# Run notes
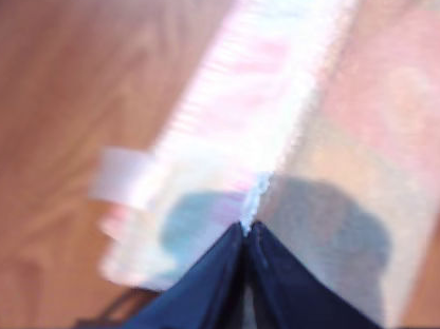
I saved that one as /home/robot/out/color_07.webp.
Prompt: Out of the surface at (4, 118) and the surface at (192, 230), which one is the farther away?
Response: The surface at (4, 118)

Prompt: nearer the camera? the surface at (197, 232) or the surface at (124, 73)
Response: The surface at (197, 232)

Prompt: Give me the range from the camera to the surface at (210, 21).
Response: 0.285 metres

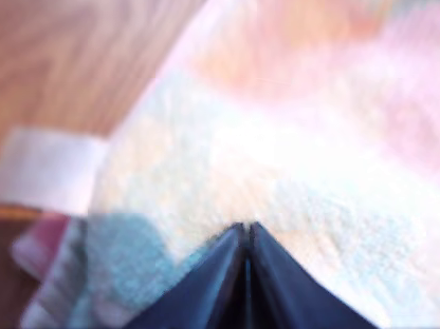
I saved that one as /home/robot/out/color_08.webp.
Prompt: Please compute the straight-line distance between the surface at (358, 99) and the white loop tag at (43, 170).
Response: 0.119 metres

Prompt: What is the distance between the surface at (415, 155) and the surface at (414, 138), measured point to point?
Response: 0.008 metres

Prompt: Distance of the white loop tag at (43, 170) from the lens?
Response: 0.162 metres

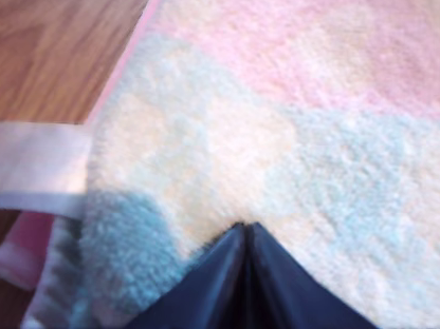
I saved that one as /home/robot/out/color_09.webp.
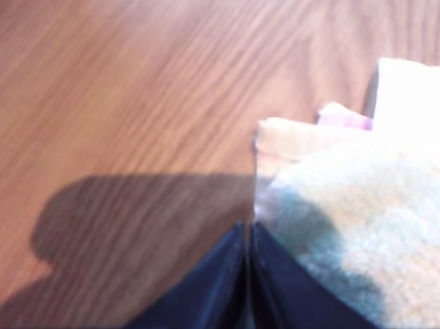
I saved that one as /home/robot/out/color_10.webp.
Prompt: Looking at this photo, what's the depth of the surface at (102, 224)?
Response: 0.164 metres

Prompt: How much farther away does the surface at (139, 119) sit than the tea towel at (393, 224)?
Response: 0.054 metres

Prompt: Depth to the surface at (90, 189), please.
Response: 0.170 metres

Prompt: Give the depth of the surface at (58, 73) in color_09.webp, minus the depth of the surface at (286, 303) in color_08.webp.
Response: 0.074 metres

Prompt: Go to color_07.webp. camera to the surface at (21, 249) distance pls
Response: 0.263 metres

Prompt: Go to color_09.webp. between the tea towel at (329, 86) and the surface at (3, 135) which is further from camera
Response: The tea towel at (329, 86)

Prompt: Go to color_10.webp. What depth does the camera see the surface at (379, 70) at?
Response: 0.161 metres

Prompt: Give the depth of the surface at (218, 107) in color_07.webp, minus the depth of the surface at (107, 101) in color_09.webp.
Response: 0.109 metres

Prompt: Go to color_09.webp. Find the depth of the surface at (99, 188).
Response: 0.134 metres

